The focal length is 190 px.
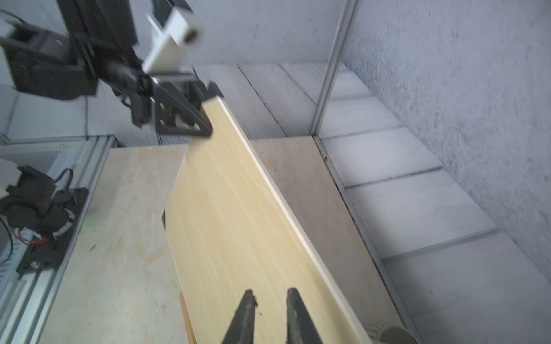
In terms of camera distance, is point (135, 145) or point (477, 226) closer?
point (477, 226)

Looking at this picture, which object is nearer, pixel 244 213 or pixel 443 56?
pixel 244 213

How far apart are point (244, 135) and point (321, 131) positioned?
59.8 cm

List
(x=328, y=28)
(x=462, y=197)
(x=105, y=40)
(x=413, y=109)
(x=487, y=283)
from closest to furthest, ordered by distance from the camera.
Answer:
(x=105, y=40)
(x=487, y=283)
(x=462, y=197)
(x=413, y=109)
(x=328, y=28)

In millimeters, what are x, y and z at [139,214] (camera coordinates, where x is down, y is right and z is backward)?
(74, -337, -488)

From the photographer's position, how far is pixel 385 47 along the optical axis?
49.7 cm

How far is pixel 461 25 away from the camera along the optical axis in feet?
1.117

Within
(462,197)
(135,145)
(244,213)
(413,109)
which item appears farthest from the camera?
(135,145)

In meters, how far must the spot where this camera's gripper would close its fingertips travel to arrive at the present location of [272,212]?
0.087

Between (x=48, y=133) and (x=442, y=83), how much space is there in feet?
3.421

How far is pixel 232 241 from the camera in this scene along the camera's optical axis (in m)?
0.226

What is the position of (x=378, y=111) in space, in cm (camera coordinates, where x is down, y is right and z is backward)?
(-17.9, 28.7, -51.6)

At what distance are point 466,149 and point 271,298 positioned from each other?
16.95 inches

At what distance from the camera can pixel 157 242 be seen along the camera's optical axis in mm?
452

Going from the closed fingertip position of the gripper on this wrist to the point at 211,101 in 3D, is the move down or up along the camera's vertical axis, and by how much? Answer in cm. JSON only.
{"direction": "up", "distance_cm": 15.1}

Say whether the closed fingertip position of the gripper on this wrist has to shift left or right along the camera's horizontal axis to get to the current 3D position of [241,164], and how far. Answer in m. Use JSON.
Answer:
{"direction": "left", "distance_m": 0.035}

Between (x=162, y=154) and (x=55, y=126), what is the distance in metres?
0.323

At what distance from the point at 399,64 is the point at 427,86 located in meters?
0.095

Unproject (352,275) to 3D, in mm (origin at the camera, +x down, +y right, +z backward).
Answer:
(208, 195, -464)

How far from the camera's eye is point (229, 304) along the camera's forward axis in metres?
0.232

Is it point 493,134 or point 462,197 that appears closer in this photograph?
point 493,134

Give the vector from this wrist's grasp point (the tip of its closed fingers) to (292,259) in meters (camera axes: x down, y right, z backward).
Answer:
(0.009, 0.016, -0.066)

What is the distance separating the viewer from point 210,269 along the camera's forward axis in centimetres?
26.9

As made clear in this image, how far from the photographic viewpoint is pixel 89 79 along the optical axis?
0.831 feet

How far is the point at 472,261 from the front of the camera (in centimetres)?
33.6

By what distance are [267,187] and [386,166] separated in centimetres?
42.9

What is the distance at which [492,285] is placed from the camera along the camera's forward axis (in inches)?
12.22
